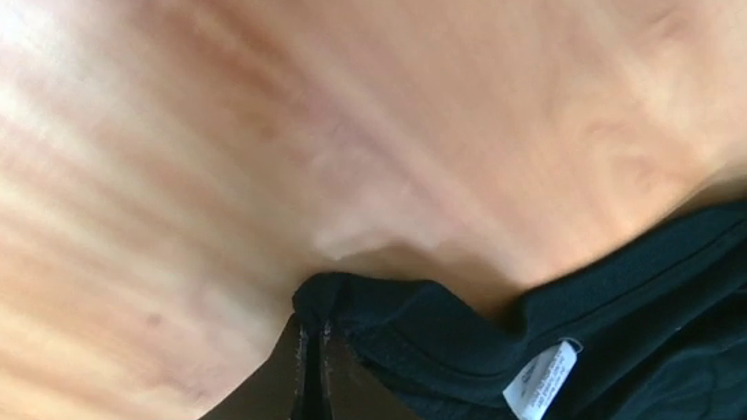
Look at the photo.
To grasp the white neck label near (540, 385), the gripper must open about 1.4 centimetres.
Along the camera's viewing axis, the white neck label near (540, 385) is 17.5 centimetres out.
